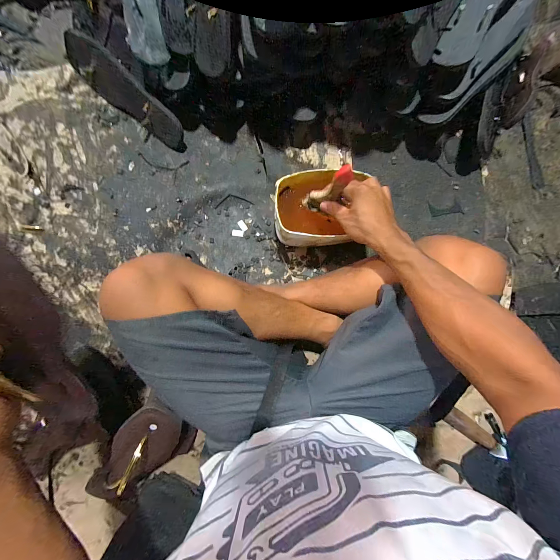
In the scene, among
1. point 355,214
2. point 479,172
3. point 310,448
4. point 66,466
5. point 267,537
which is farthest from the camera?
point 479,172

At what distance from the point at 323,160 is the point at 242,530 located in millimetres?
612

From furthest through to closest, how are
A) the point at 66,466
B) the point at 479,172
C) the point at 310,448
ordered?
the point at 479,172 → the point at 66,466 → the point at 310,448

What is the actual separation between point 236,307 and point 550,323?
723mm

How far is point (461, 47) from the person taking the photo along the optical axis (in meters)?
0.426

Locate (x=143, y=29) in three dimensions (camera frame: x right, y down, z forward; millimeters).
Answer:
(-226, -415, 419)

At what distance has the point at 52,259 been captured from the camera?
0.519 metres

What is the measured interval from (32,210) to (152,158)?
0.265 metres

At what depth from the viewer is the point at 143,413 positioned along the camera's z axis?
1.447 feet

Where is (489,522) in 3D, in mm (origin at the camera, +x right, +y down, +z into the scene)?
(140, 162, 169)

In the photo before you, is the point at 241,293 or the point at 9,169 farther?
the point at 9,169

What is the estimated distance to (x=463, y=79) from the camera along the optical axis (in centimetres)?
45.6

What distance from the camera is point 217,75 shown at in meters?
0.475

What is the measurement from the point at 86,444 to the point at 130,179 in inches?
22.23

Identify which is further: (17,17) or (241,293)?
(17,17)

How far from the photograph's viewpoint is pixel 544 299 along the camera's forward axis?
0.596 metres

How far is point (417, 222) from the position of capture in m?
0.575

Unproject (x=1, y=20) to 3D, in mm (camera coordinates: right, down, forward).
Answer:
(-597, -558, 543)

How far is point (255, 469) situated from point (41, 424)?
1.250 feet

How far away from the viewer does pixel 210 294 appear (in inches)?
14.37

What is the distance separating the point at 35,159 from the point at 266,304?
1.907ft

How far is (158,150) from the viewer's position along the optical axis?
1.803ft

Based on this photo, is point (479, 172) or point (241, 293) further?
point (479, 172)
